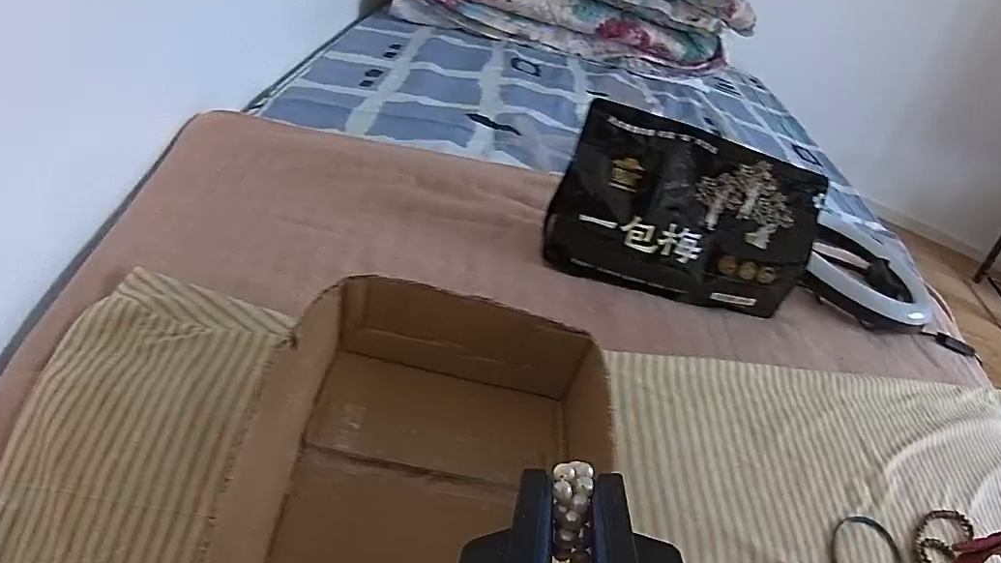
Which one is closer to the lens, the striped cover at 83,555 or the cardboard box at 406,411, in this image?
striped cover
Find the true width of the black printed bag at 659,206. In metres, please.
0.148
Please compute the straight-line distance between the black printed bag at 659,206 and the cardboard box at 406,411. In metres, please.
0.273
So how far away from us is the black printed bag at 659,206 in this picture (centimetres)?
49.0
